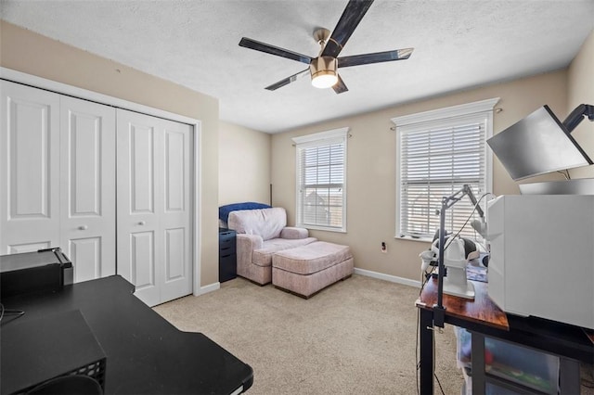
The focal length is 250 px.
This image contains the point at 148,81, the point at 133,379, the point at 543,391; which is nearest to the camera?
the point at 133,379

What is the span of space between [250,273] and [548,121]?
3.31 meters

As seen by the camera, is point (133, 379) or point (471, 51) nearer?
point (133, 379)

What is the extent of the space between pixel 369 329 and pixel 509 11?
268cm

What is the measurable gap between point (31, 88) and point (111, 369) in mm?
2498

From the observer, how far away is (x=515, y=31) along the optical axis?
196cm

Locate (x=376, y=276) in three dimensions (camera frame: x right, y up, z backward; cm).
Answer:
(116, -116, -374)

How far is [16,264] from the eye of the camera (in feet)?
3.69

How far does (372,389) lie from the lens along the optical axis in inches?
63.4

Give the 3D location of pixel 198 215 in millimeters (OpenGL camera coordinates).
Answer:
(-1197, -219, -3086)

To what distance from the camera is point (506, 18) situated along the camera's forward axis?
1.82 m

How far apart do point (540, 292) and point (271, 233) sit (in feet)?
12.2

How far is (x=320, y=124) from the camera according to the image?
4.40 meters

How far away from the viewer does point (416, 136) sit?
344cm

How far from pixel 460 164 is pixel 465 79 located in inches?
37.7

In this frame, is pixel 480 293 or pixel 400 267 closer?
pixel 480 293

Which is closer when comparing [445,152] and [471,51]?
[471,51]

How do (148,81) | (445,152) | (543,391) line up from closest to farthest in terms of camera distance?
(543,391) → (148,81) → (445,152)

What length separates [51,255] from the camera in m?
1.31

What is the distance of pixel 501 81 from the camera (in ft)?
9.17

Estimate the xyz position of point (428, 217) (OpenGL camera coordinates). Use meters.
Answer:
(1.74, -0.26, -3.37)

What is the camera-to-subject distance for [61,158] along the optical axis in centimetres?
216

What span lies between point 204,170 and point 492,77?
3.41 metres
